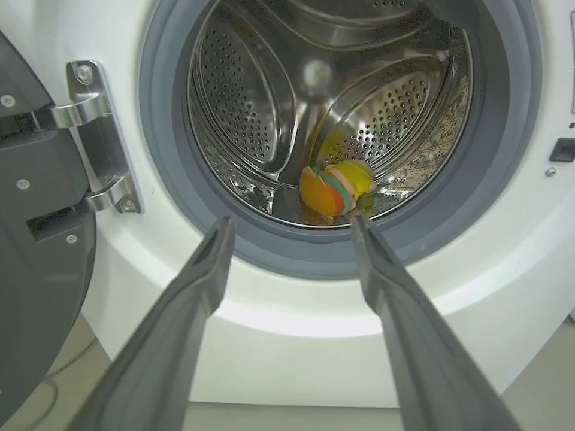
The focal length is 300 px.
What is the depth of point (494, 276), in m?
0.329
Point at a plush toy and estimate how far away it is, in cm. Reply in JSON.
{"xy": [332, 187], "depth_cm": 59.0}
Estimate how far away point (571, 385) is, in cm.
54.5
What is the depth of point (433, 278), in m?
0.348
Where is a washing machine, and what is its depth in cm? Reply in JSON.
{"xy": [129, 118], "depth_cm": 25.5}
